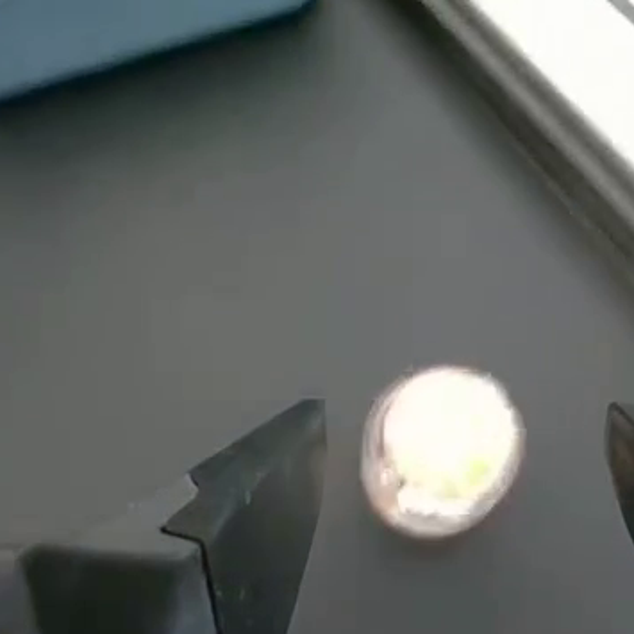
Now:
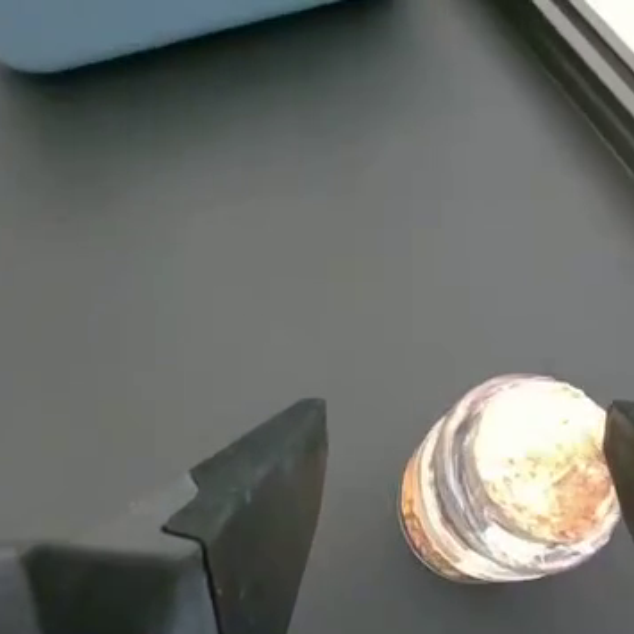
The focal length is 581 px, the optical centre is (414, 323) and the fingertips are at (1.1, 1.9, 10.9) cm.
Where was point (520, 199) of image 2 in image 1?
[443, 198]
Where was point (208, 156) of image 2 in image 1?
[149, 172]
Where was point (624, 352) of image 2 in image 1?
[546, 338]
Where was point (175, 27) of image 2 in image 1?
[115, 51]
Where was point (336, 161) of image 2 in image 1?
[270, 169]
